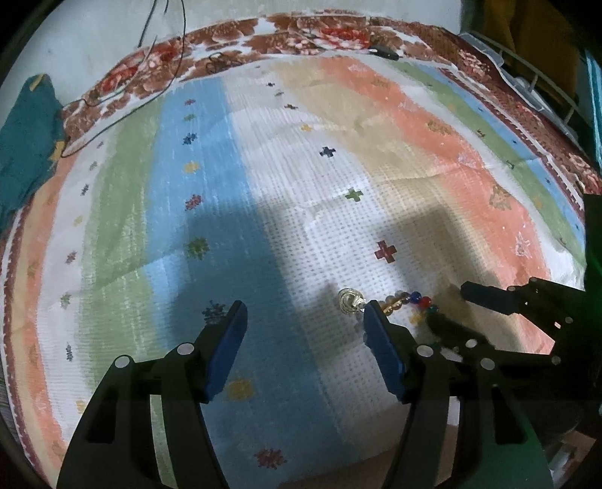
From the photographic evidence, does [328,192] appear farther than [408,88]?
No

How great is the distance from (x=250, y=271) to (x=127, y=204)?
0.18 meters

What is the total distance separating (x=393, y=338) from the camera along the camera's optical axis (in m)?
0.08

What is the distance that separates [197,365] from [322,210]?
15.7 cm

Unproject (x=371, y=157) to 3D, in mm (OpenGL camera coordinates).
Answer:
(71, 97, -227)

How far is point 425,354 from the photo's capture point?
71 mm

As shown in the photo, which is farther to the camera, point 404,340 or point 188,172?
point 188,172

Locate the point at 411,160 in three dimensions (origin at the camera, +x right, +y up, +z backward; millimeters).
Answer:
(120, 100, -229)

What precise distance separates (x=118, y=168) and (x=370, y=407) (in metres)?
0.40

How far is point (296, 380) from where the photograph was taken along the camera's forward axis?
140mm

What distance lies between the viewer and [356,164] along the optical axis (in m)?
0.22

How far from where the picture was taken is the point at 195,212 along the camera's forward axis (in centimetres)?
19.9

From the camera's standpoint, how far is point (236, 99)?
0.29 m

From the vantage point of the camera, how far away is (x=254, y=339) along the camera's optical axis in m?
0.15

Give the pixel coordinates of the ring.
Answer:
[350,300]

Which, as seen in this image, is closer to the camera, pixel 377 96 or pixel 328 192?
pixel 328 192

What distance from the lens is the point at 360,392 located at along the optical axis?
0.442 feet

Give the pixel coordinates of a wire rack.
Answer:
(536, 76)

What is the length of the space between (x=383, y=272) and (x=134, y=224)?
24.6 cm
